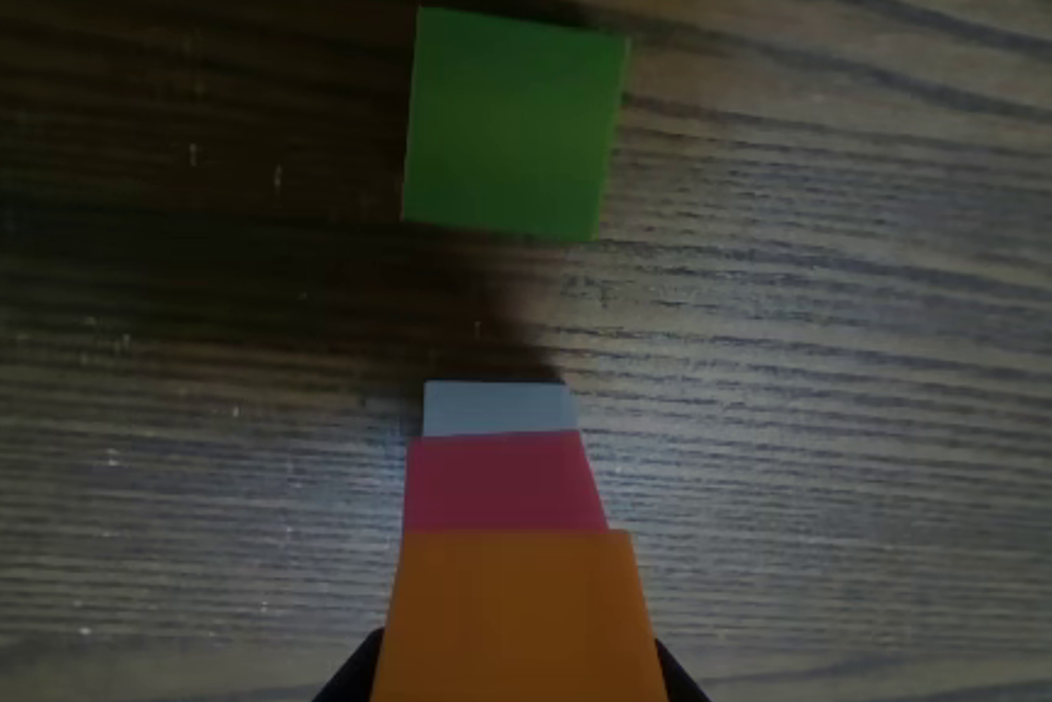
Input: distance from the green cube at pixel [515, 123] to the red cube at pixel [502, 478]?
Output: A straight line from the green cube at pixel [515, 123] to the red cube at pixel [502, 478] would be 46 mm long.
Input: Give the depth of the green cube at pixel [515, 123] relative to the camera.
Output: The estimated depth of the green cube at pixel [515, 123] from the camera is 98 mm.
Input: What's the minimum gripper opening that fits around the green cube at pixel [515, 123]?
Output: To grasp the green cube at pixel [515, 123], the gripper must open about 26 mm.
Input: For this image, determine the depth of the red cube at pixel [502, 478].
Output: The camera depth at the red cube at pixel [502, 478] is 107 mm.
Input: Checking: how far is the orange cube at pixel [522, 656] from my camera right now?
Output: From the viewpoint of this photo, the orange cube at pixel [522, 656] is 76 mm away.
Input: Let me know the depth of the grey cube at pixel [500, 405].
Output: Along the camera's viewing axis, the grey cube at pixel [500, 405] is 135 mm out.
